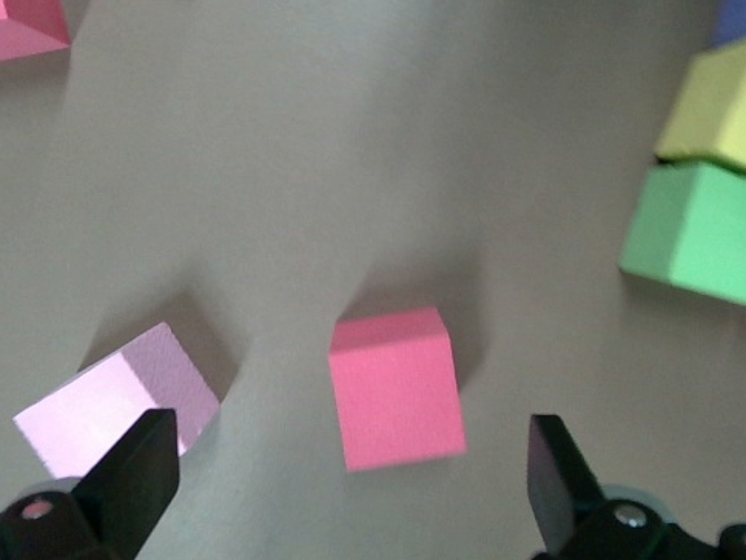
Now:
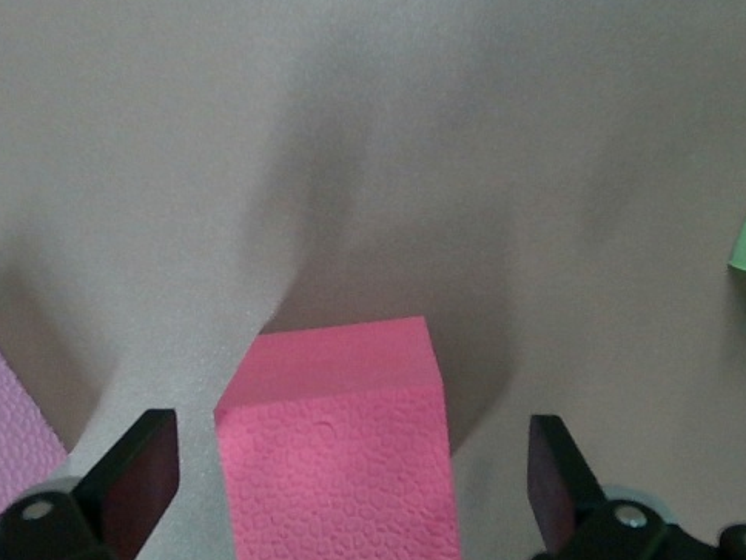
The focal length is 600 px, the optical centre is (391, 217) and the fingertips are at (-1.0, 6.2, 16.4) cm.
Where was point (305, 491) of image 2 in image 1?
[378, 396]
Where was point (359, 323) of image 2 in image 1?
[397, 313]
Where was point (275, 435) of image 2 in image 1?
[361, 367]
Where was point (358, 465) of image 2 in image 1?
[406, 382]
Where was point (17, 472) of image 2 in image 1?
[192, 415]
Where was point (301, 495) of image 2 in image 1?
[376, 398]
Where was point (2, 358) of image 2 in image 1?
[180, 345]
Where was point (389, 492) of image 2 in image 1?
[423, 397]
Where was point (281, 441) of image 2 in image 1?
[364, 370]
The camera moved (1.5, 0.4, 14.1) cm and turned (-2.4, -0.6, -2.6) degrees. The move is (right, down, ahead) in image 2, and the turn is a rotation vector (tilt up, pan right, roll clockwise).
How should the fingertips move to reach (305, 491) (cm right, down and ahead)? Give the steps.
Match in image 1: (378, 396)
Lens distortion: small
With the camera's turn undone = (378, 396) rotated by (2.4, 0.6, 2.6) degrees = (377, 368)
Disparity in y = 368 - 491 = -123 px
Pixels from centre = 368 - 217 = 151 px
Depth = (focal length · move down - pixels from centre · move ahead) / disparity = (600 · 0.4 - 151 · 14.1) / (-123) = (240 - 2129.1) / (-123) = -1889.1 / (-123) = 15.4 cm
Right of the camera = (x - centre x) · depth / focal length = (305 - 391) · 15.4 / 600 = -2.2 cm
Down from the camera = (y - centre y) · depth / focal length = (491 - 217) · 15.4 / 600 = 7.0 cm
From the fingertips = (right, down, depth) - fingertips = (-2.2, 7.0, 15.4) - (-1.0, 6.2, 16.4) = (-1.2, 0.8, -1.0) cm
Between the fingers? yes
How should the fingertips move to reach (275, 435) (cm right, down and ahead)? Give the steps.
Match in image 1: (361, 367)
Lens distortion: small
With the camera's turn undone = (361, 367) rotated by (2.4, 0.6, 2.6) degrees = (361, 339)
Disparity in y = 339 - 435 = -96 px
Pixels from centre = 339 - 217 = 122 px
Depth = (focal length · move down - pixels from centre · move ahead) / disparity = (600 · 0.4 - 122 · 14.1) / (-96) = (240 - 1720.2) / (-96) = -1480.2 / (-96) = 15.4 cm
Right of the camera = (x - centre x) · depth / focal length = (275 - 391) · 15.4 / 600 = -3.0 cm
Down from the camera = (y - centre y) · depth / focal length = (435 - 217) · 15.4 / 600 = 5.6 cm
From the fingertips = (right, down, depth) - fingertips = (-3.0, 5.6, 15.4) - (-1.0, 6.2, 16.4) = (-2.0, -0.6, -1.0) cm
Between the fingers? yes
